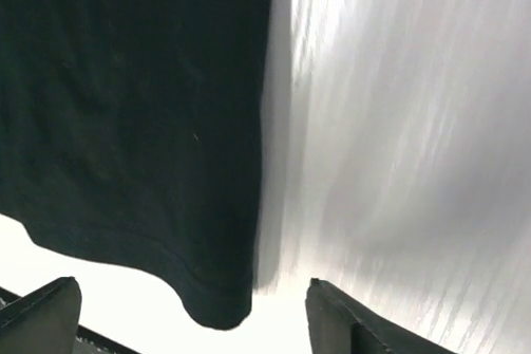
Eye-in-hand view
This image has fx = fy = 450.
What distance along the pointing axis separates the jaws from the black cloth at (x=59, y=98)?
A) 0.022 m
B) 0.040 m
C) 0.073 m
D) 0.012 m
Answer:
C)
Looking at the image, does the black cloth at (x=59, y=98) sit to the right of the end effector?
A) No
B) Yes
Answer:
A)
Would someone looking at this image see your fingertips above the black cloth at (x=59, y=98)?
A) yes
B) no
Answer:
B)
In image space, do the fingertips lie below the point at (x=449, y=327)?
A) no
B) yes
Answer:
A)
